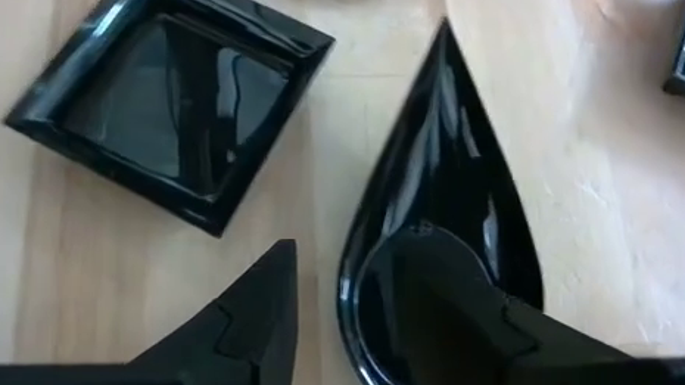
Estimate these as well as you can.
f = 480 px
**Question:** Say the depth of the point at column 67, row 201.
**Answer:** The point at column 67, row 201 sits about 4.8in away.

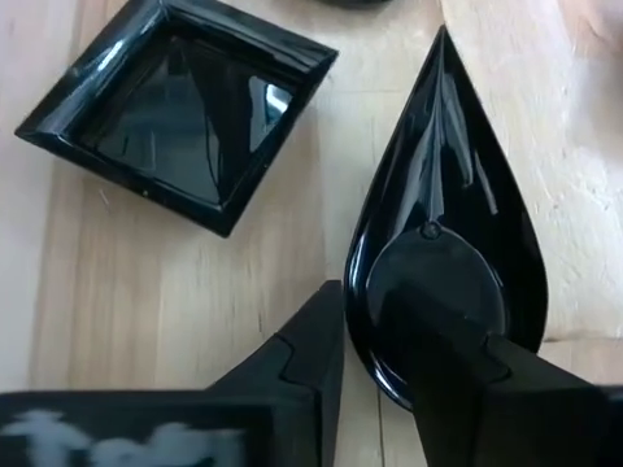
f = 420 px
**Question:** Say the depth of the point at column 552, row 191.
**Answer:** The point at column 552, row 191 sits about 4.8in away.

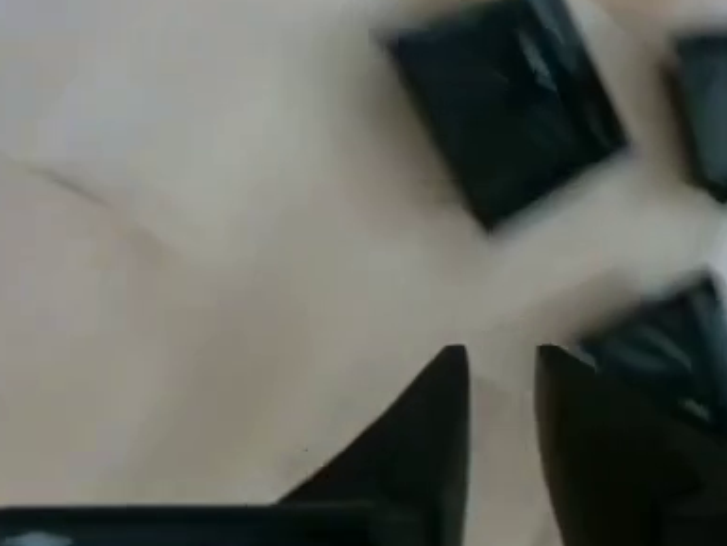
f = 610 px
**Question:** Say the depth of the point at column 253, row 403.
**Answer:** The point at column 253, row 403 sits about 6.4in away.

